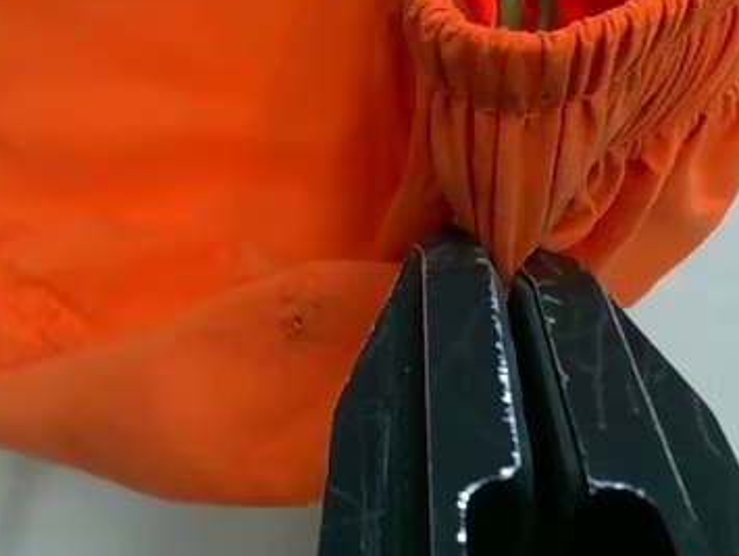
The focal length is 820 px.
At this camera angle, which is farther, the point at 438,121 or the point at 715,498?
the point at 438,121

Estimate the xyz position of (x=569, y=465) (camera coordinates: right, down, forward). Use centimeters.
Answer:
(1.5, 1.4, 6.1)

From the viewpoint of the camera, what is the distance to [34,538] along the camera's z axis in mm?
251

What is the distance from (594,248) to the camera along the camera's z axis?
0.335 ft

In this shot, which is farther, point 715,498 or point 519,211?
point 519,211

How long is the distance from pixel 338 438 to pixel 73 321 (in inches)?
5.82

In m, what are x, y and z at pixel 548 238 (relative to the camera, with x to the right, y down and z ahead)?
(0.019, -0.004, 0.087)

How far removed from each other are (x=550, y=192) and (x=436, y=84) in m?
0.016

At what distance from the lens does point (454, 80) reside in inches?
3.01

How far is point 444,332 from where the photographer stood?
70 mm

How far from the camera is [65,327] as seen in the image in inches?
7.75

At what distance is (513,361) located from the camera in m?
0.067

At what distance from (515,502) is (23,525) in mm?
226

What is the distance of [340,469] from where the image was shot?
62 mm

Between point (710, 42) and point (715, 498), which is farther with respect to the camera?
point (710, 42)

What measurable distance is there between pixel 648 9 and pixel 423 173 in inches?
1.26

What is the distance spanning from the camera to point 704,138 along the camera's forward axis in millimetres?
109

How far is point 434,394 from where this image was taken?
64 millimetres

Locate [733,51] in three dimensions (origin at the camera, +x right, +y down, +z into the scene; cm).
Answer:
(4.1, -2.5, 8.8)

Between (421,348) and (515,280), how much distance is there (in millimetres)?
16
